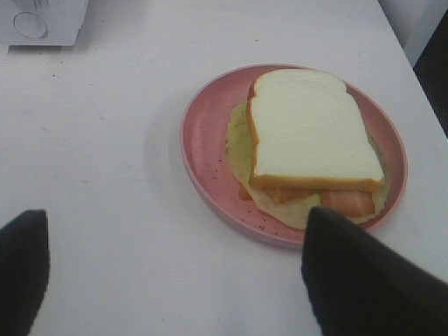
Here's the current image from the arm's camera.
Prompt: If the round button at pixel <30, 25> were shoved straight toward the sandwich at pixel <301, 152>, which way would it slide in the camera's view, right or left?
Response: right

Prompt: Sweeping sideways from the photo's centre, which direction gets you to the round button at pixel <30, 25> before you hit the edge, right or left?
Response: left

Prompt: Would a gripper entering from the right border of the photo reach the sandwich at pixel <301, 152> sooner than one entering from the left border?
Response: yes

